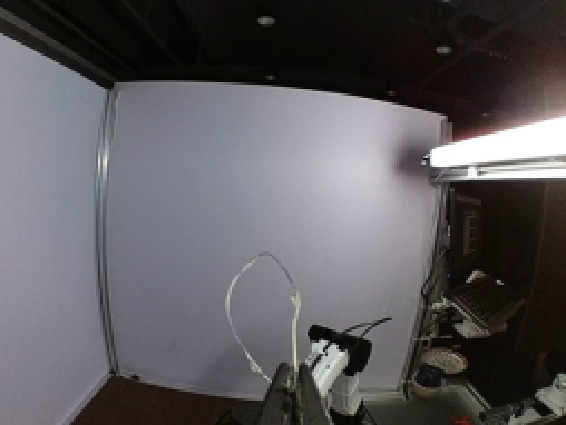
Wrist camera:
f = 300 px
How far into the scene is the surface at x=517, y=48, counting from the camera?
190.8cm

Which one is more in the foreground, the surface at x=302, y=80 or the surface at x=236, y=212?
The surface at x=236, y=212

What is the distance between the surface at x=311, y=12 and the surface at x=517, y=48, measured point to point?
198.6cm

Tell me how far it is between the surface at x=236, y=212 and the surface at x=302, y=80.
301.3cm

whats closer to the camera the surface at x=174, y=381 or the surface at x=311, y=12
The surface at x=174, y=381

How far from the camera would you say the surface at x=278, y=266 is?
83.3cm

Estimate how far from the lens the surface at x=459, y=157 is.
56.8cm

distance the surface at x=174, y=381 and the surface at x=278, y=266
55.1cm

